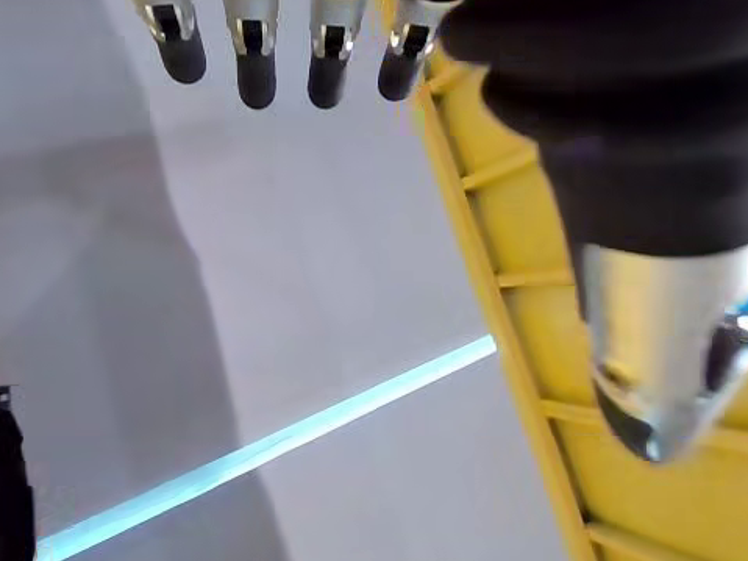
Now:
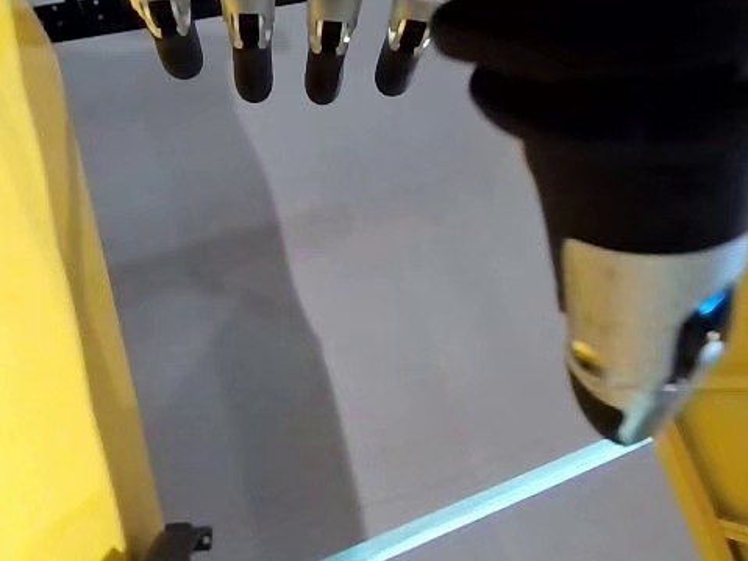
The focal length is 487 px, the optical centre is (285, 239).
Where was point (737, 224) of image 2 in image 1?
on the gripper
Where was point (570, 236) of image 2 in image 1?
on the gripper
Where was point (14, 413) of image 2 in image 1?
out of view
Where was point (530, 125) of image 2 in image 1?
on the gripper
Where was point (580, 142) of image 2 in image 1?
on the gripper
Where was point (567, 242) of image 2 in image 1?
on the gripper
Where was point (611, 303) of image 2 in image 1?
on the gripper
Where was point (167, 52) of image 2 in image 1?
on the gripper
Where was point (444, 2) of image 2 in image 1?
on the gripper
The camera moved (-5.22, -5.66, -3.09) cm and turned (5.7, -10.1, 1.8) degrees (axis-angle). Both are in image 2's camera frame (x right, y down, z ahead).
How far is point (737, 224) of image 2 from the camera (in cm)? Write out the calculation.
In image 1: it moves with the camera, so can't triangulate
Depth by eye ≈ 6.7 cm
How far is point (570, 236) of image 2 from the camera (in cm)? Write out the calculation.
In image 1: it moves with the camera, so can't triangulate
Depth by eye ≈ 8.0 cm
